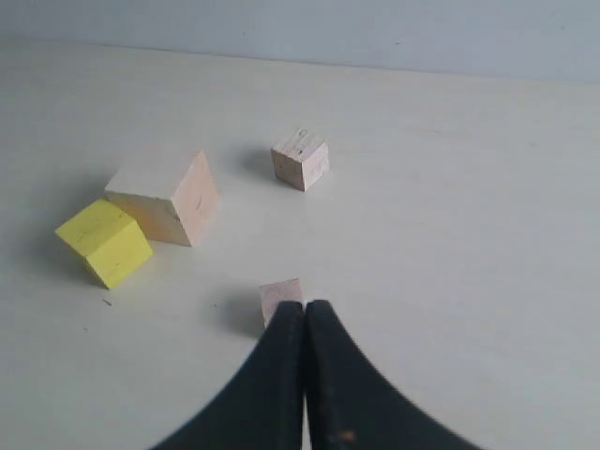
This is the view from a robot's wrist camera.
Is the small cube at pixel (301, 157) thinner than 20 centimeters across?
Yes
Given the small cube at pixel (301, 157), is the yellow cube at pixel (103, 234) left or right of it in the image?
Left
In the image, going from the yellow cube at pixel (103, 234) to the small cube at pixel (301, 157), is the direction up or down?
Up
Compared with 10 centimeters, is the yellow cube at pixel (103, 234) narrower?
Yes
